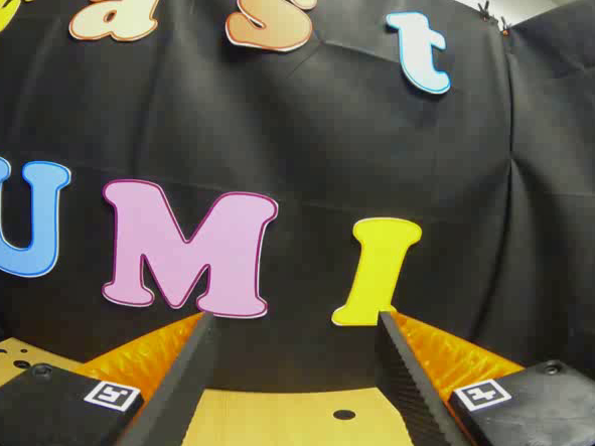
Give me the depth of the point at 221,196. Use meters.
0.607 meters.
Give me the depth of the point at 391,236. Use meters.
0.704 meters.
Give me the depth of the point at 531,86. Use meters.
0.692 meters.
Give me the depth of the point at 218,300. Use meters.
0.640 meters.
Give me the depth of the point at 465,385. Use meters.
0.082 meters.
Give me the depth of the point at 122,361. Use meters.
0.099 meters.
